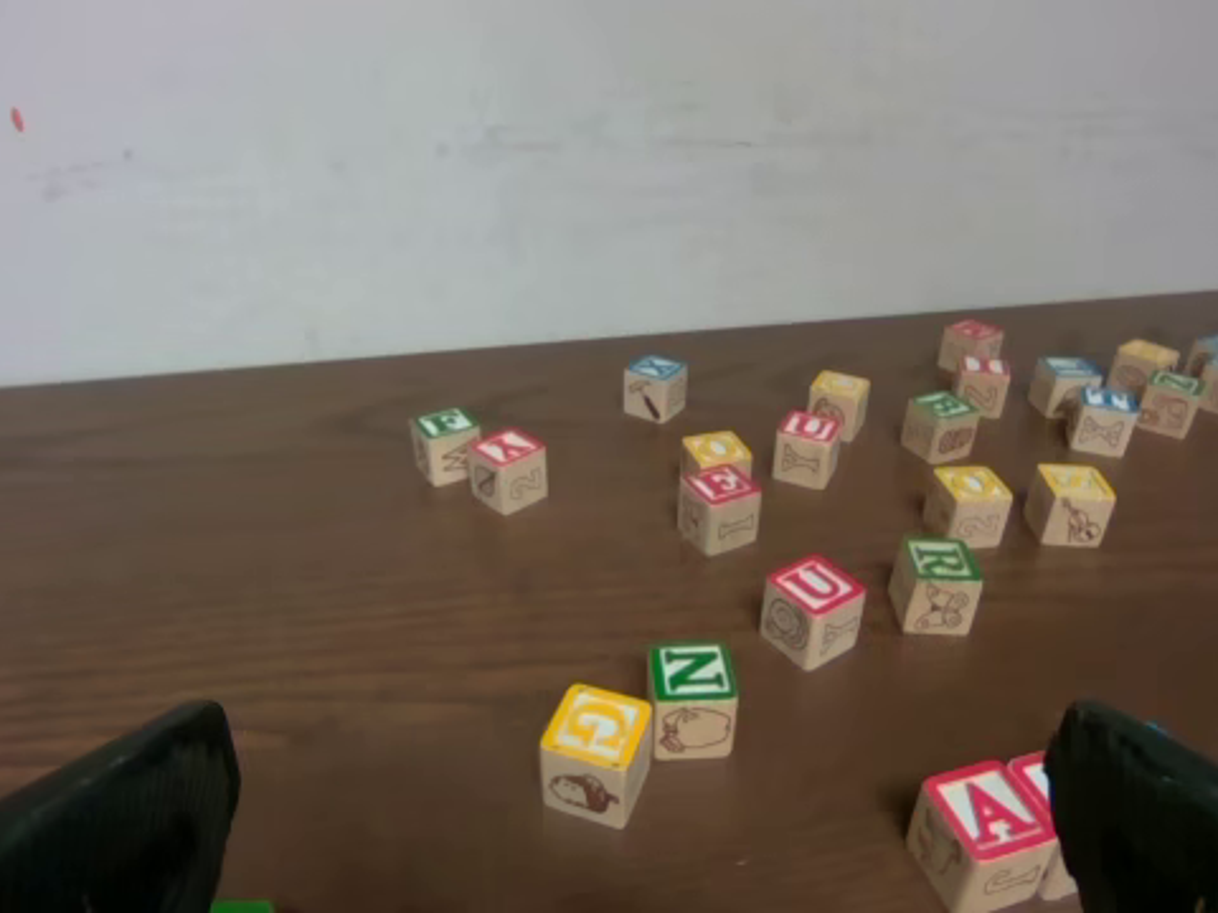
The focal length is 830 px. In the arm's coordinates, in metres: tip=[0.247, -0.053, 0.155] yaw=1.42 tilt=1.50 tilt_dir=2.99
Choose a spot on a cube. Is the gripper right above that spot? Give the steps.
Cube: at (592, 744)
Spot straight below the gripper: below the image
Offset right in the image ≈ -0.009 m
Offset up in the image ≈ 0.118 m
Image right, in the arm's axes = (cos(yaw), sin(yaw)) = (cos(1.42), sin(1.42)) = (0.150, 0.989)
Image up, in the arm's axes = (-sin(yaw), cos(yaw)) = (-0.989, 0.150)
Move = offset right × image right + offset up × image up = -0.009 × (0.150, 0.989) + 0.118 × (-0.989, 0.150) = (-0.118, 0.009) m
New position = tip + move = (0.247, -0.053) + (-0.118, 0.009) = (0.129, -0.044) m
Length of the move = √((-0.118)² + 0.009²) = 0.118 m
Lined up (within 0.02 m)? 0.118 ≥ 0.02, so no
